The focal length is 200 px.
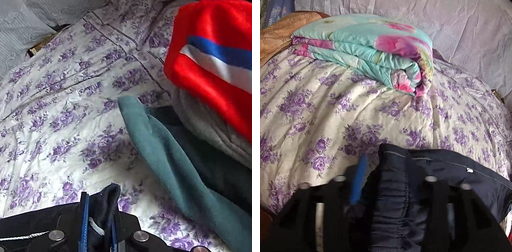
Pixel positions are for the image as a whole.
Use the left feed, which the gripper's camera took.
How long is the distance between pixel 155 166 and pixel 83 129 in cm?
18.5

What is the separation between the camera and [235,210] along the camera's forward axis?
0.12 metres

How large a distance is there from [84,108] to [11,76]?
35.3 cm

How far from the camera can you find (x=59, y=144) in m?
0.31

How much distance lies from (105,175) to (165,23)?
1.172ft

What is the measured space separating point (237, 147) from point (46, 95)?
17.61 inches

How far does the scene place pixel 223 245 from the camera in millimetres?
116

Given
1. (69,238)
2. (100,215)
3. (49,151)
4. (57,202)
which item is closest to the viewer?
(69,238)

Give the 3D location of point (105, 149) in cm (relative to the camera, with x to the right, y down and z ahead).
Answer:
(-2.7, 3.1, 25.9)

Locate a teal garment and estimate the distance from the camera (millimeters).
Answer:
(192, 180), 142 millimeters

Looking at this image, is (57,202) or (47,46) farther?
(47,46)

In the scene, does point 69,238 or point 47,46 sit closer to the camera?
point 69,238

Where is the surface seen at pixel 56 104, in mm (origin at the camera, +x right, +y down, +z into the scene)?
(-155, -50, 421)

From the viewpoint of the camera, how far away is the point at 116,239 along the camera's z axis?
0.230 ft

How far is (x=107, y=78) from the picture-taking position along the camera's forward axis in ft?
1.29

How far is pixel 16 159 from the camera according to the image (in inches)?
13.90

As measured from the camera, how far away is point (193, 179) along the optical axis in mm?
142

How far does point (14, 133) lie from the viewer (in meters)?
0.47
